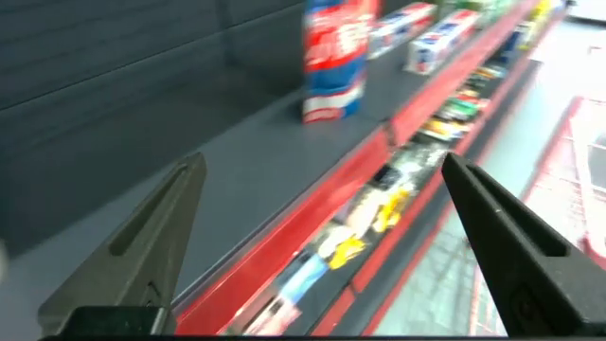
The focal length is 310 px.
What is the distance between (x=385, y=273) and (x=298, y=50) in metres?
0.85

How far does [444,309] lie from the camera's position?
1.16m

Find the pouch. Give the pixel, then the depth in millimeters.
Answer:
[336, 57], 338 millimeters

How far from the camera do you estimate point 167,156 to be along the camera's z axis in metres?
0.37

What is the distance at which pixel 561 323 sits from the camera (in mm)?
70

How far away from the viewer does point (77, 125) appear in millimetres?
427

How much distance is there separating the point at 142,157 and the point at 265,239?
204 millimetres

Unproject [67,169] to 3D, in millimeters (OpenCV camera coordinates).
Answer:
(-283, -11, 379)

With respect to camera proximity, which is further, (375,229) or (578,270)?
(375,229)

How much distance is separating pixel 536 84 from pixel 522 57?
107.3 centimetres

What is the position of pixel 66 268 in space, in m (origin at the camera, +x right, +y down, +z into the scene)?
(-0.206, 0.079, 0.274)

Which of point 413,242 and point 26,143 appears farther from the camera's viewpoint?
point 413,242

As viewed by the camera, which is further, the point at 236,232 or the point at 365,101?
the point at 365,101

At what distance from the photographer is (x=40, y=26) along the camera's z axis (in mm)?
367

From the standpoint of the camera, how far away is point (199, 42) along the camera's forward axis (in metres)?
0.52

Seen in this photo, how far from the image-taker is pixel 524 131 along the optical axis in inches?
76.22

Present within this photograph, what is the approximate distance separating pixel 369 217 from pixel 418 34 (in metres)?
0.41

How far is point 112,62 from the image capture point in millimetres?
434
